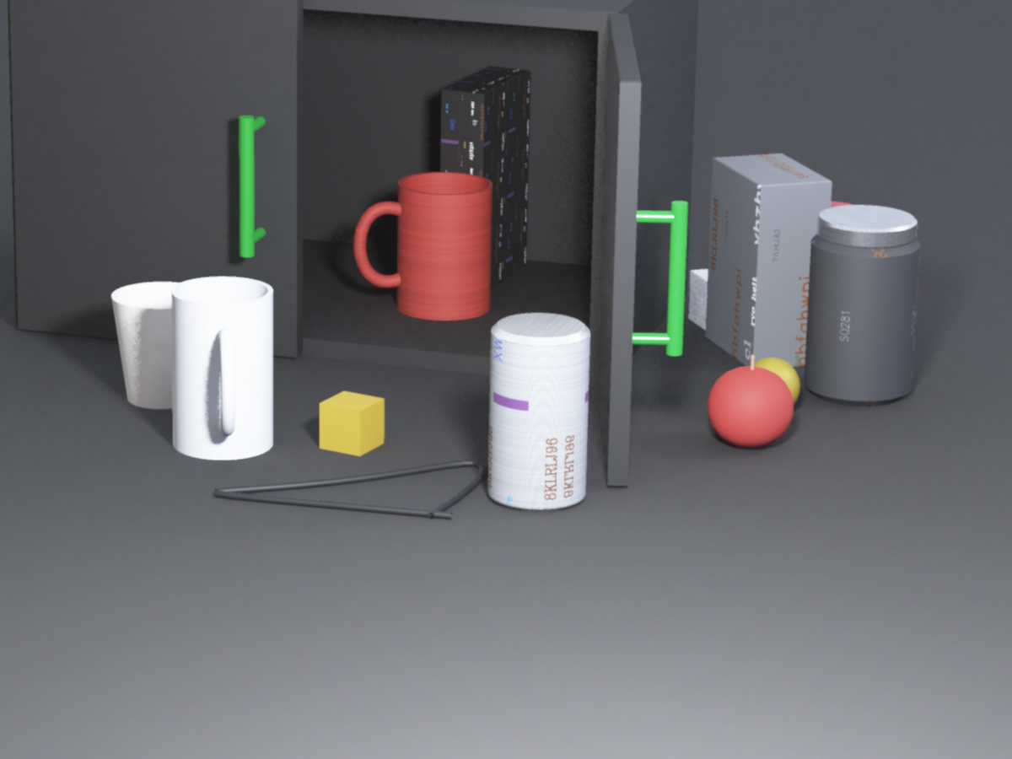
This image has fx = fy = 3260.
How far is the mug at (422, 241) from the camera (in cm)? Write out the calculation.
True size ≈ 12.0 cm
Edge pixels: (421, 318), (423, 173)
Size in pixels = √((423 − 421)² + (318 − 173)²) = 145 px
Depth = focal length × true size ÷ size in pixels = 3260 × 12.0 ÷ 145 = 269.8 cm
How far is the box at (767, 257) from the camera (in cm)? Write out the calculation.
True size ≈ 16.2 cm
Edge pixels: (764, 357), (772, 153)
Size in pixels = √((772 − 764)² + (357 − 153)²) = 204 px
Depth = focal length × true size ÷ size in pixels = 3260 × 16.2 ÷ 204 = 258.9 cm
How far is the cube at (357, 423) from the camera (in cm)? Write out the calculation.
True size ≈ 4.5 cm
Edge pixels: (320, 422), (383, 424)
Size in pixels = √((383 − 320)² + (424 − 422)²) = 63 px
Depth = focal length × true size ÷ size in pixels = 3260 × 4.5 ÷ 63 = 232.9 cm
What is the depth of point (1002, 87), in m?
3.48
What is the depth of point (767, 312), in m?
2.48
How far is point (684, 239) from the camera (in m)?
2.19
